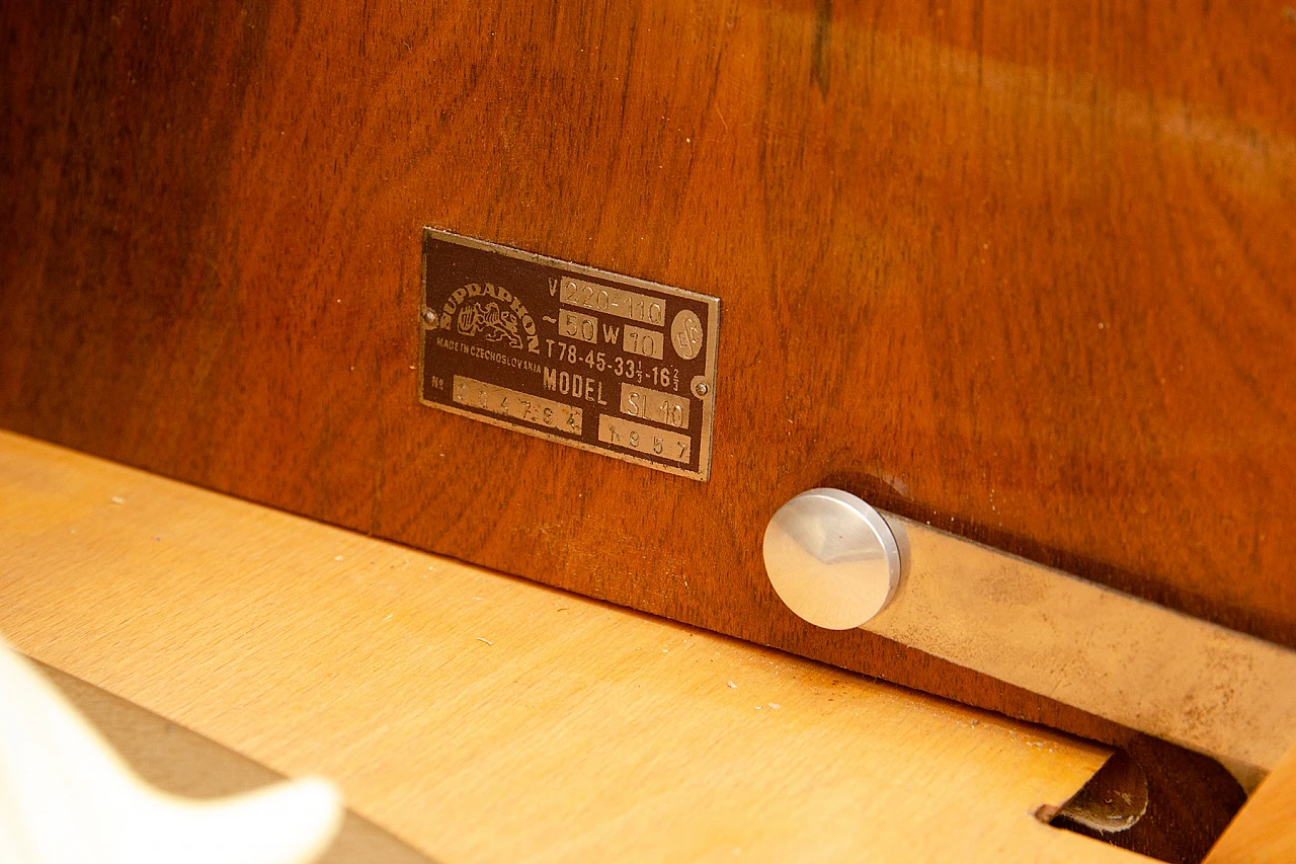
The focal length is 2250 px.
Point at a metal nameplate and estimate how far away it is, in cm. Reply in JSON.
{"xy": [569, 354], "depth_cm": 35.1}
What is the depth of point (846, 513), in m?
0.328
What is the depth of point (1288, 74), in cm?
29.1
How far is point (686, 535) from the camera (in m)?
0.350
